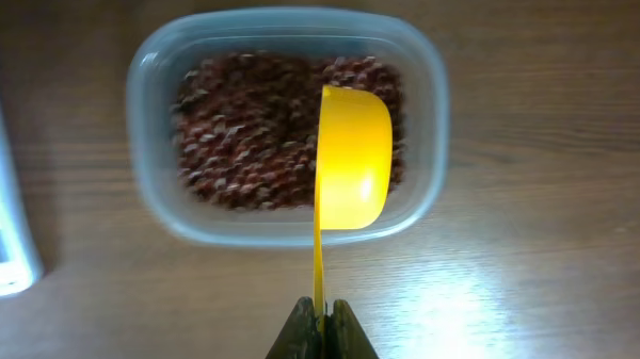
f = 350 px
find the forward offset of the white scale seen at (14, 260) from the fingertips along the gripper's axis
116 mm
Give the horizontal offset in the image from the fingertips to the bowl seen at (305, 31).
left: 16 mm
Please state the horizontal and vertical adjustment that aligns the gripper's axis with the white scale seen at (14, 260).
left: 210 mm / down: 68 mm
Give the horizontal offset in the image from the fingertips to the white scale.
left: 210 mm
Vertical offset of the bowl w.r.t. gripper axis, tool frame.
up: 71 mm
